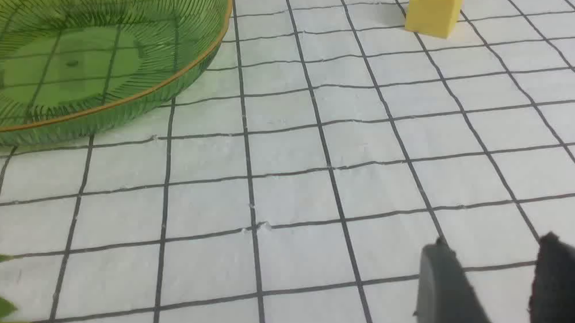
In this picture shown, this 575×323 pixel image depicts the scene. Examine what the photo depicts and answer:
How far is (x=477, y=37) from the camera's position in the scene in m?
0.407

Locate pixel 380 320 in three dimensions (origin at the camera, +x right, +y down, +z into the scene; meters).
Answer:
(0.042, 0.071, 0.233)

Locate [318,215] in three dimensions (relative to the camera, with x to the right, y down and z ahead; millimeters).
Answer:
(17, 29, 279)

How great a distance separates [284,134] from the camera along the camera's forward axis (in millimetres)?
328

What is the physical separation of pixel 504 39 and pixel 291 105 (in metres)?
0.183

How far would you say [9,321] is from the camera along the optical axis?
0.240 m

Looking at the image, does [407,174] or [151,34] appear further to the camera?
[151,34]

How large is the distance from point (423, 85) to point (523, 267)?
0.504ft

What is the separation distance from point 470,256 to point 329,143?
0.352 ft

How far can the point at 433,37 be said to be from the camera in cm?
41.0

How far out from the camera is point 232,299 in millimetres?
243

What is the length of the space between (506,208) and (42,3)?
397mm

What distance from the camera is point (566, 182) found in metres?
0.290

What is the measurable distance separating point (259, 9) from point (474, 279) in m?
0.301

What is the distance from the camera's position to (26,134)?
29.2 centimetres

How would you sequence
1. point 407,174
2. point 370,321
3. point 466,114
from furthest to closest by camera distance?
point 466,114 > point 407,174 > point 370,321

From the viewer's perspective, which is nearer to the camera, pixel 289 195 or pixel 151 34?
pixel 289 195

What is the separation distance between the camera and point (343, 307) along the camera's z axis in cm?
23.8

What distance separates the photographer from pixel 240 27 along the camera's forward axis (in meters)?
0.430

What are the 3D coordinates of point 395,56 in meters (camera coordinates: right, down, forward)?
(0.082, -0.079, 0.391)

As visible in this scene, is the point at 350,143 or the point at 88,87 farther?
the point at 88,87

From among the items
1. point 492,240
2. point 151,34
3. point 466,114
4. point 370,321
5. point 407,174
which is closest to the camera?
point 370,321

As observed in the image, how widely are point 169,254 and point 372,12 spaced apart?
282mm
